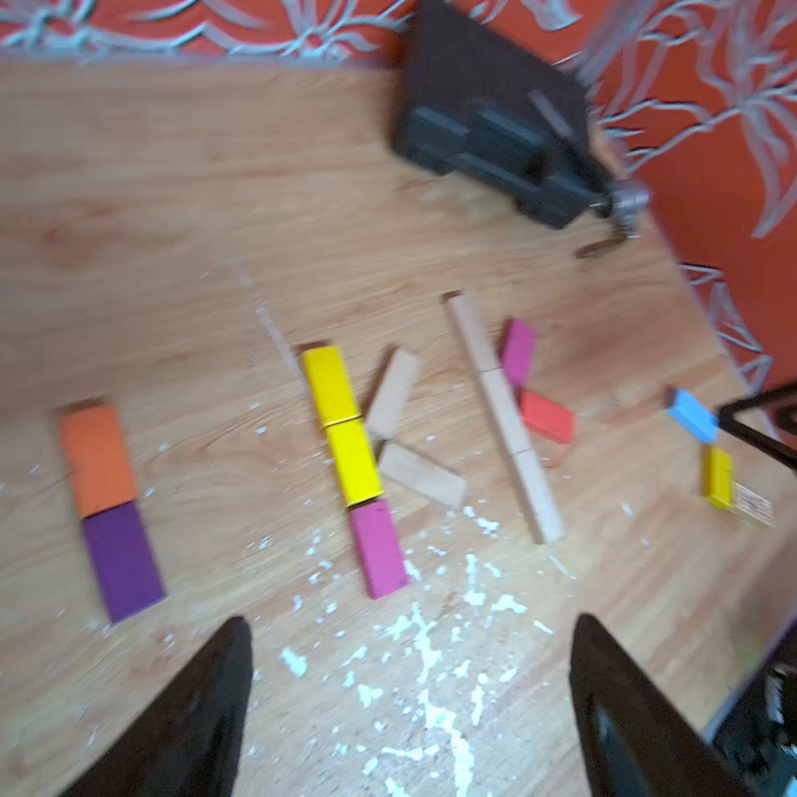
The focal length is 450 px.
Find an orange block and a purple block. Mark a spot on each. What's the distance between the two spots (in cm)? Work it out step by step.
Orange block: at (104, 485), depth ≈ 27.5 cm
Purple block: at (131, 585), depth ≈ 26.3 cm
Difference in the image plane ≈ 5.8 cm
Depth difference = 27.5 - 26.3 = 1.2 cm
Straight-line distance = √(difference in the image plane² + depth difference²) = √(5.8² + 1.2²) = 5.9 cm
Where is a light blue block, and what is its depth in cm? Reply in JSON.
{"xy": [689, 410], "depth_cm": 52.3}
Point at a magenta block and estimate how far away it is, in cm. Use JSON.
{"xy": [370, 519], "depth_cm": 33.1}
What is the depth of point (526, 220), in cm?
53.4
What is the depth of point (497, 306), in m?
0.471
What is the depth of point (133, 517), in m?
0.275
